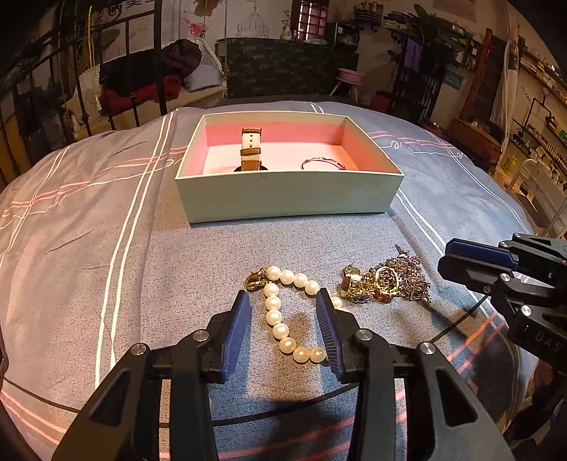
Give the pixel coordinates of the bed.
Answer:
(89,231)

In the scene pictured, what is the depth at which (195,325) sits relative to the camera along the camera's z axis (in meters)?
0.122

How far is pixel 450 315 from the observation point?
13.3 cm

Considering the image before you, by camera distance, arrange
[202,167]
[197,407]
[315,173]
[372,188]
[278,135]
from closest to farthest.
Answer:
[197,407], [315,173], [372,188], [202,167], [278,135]

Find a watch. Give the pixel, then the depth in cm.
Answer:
[251,151], 17.8 cm

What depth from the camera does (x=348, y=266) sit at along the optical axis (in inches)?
6.32

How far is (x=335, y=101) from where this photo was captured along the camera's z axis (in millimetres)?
2257

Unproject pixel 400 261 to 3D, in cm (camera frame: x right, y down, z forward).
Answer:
(10.1, 2.0, 17.0)

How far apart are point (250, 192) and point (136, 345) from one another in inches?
5.31

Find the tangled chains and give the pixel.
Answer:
[386,284]

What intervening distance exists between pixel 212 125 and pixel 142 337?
10.01 inches

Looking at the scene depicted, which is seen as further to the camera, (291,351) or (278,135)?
(278,135)

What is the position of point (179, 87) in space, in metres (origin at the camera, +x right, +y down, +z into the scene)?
(-0.686, -0.998, 1.057)

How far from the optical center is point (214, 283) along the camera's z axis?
0.478 feet

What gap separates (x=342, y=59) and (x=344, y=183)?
3.198 meters

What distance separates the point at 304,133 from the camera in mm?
281

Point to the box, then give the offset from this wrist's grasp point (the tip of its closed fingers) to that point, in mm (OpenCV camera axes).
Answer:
(289,195), offset (5, -71, 47)

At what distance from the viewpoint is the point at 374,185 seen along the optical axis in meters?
0.182

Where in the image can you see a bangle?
(323,163)

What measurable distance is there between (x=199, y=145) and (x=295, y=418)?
0.262m

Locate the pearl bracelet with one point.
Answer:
[289, 312]

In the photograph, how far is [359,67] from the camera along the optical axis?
7.559 ft

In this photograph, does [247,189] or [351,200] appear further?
[351,200]
